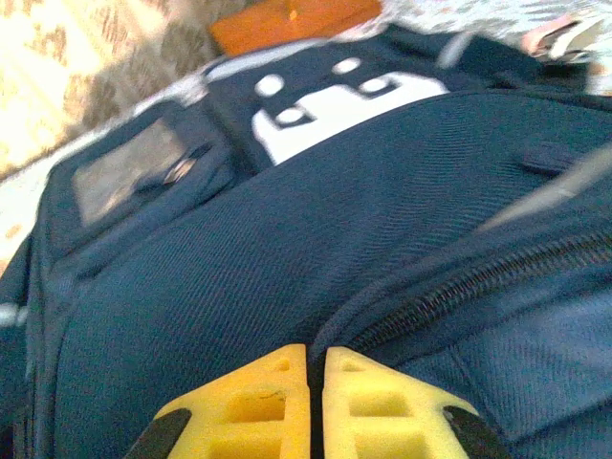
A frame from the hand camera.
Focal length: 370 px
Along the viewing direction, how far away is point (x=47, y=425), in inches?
5.3 in.

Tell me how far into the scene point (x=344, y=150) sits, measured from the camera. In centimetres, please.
17.0 cm.

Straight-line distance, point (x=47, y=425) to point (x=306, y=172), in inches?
5.4 in.

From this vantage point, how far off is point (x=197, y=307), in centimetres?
13.5 cm.

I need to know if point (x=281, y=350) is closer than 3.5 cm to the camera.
No.

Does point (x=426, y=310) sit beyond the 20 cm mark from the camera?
No.

